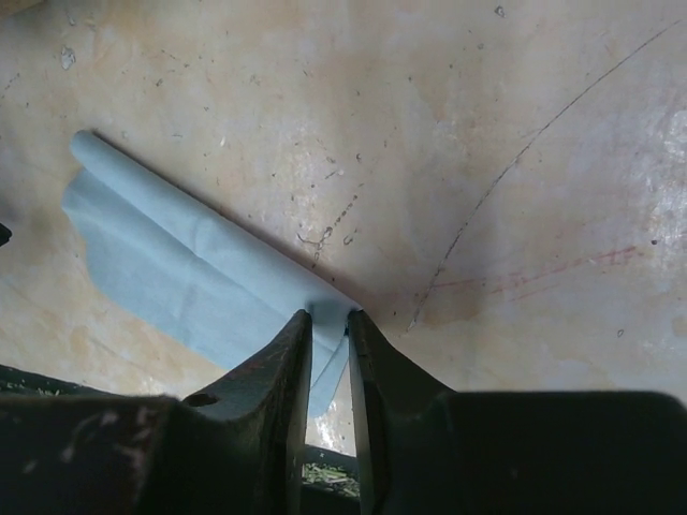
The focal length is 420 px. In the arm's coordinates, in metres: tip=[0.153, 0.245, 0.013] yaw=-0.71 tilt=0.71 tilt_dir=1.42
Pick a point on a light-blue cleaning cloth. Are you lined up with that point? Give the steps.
Light-blue cleaning cloth: pixel (175, 263)
Where the gripper would land if lowered vertically: (335, 315)
Gap right in the picture ≈ -0.075 m
Gap up in the picture ≈ 0.009 m
Picture right, in the arm's axes = (cos(yaw), sin(yaw)) = (cos(-0.71), sin(-0.71)) = (0.758, -0.652)
Picture up, in the arm's axes = (-sin(yaw), cos(yaw)) = (0.652, 0.758)
Move = gap right × picture right + gap up × picture up = -0.075 × (0.758, -0.652) + 0.009 × (0.652, 0.758) = (-0.051, 0.056) m
New position = tip + move = (0.153, 0.245) + (-0.051, 0.056) = (0.102, 0.301) m
Distance to move = √((-0.051)² + 0.056²) = 0.076 m
Lined up (within 0.02 m)? 0.076 ≥ 0.02, so no
